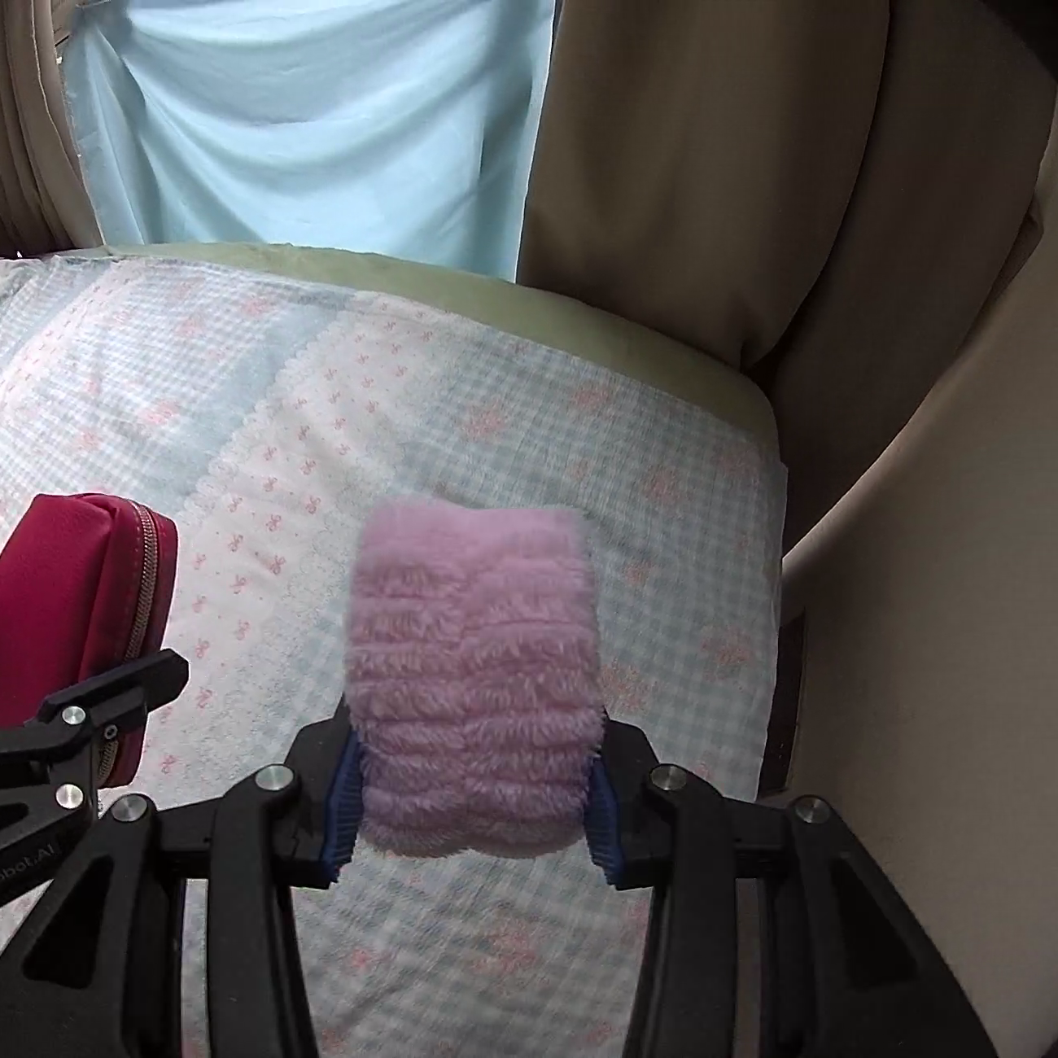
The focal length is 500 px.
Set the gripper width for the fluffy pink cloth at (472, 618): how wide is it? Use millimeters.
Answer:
About 46 mm across.
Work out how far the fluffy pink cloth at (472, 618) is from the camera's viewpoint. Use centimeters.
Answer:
About 8.8 cm.
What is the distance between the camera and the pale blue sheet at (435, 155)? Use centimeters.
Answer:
That's 64.8 cm.
